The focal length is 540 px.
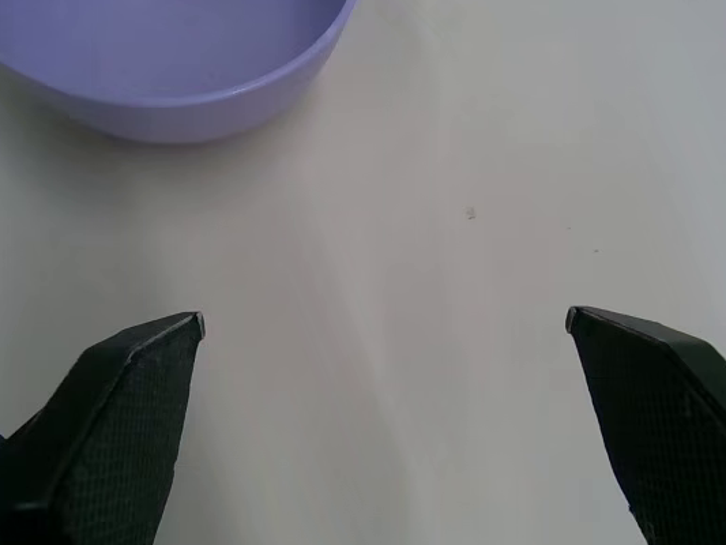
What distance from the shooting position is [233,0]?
232mm

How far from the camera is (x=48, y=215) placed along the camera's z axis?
202 millimetres

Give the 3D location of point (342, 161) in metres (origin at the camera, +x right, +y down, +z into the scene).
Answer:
(-0.009, -0.046, 0.225)

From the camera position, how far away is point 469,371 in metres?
0.201

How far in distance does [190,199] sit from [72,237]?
0.146 ft

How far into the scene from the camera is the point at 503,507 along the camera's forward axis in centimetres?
18.4

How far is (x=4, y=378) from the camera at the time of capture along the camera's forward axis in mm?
179

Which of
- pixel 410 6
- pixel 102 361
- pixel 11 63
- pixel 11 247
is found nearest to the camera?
pixel 102 361

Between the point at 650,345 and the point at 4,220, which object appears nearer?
the point at 650,345

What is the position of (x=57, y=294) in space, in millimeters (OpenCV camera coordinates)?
(-109, 8, 192)

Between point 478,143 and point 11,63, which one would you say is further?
point 478,143

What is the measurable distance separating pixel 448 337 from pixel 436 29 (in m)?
0.146

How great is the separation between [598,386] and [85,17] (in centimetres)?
23.3

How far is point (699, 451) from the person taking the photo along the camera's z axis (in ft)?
0.217

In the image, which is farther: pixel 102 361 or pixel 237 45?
pixel 237 45

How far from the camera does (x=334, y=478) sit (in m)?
0.183

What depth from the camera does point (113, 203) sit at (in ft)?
0.679

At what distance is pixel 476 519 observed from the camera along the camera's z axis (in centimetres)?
18.2

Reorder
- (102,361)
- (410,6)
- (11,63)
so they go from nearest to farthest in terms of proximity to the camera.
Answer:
(102,361) < (11,63) < (410,6)

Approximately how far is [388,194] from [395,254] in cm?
2.6

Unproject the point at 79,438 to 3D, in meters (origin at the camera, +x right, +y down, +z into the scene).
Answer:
(-0.032, 0.019, 0.061)

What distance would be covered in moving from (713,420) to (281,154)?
18.8cm

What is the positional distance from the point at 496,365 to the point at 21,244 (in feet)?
0.596
